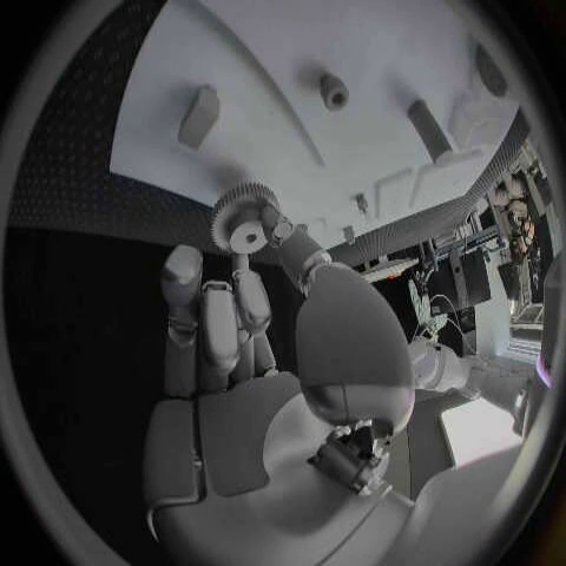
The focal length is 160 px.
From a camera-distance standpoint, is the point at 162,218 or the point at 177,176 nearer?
the point at 177,176

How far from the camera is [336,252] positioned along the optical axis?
0.437 m

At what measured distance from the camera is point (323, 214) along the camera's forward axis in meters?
0.217

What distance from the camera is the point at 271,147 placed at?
106 mm

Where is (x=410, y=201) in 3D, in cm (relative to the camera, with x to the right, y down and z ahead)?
(22.2, -11.0, 19.8)

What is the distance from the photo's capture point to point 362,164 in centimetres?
12.5

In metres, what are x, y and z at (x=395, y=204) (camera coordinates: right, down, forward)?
(0.188, -0.101, 0.203)

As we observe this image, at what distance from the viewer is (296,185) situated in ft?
0.502

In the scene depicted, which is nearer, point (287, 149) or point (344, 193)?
point (287, 149)

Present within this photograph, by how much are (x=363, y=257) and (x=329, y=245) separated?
31.1 cm

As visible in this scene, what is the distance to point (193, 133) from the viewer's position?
5.8cm

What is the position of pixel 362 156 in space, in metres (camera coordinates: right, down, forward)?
(0.075, -0.091, 0.113)

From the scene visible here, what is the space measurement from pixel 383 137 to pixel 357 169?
0.044 meters

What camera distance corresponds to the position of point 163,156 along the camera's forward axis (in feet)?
0.272

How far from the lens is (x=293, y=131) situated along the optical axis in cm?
9.5

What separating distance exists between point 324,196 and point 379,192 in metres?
0.076

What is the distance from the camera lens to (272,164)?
0.400 ft

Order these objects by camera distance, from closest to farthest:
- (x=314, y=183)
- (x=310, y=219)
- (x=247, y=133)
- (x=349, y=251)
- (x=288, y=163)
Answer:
(x=247, y=133) → (x=288, y=163) → (x=314, y=183) → (x=310, y=219) → (x=349, y=251)

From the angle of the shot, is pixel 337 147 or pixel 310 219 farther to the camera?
pixel 310 219

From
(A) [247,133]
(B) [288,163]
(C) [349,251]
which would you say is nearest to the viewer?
(A) [247,133]

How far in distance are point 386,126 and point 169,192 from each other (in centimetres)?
18.6

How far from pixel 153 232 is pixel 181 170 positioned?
0.100 meters

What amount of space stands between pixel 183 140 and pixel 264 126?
5.6cm
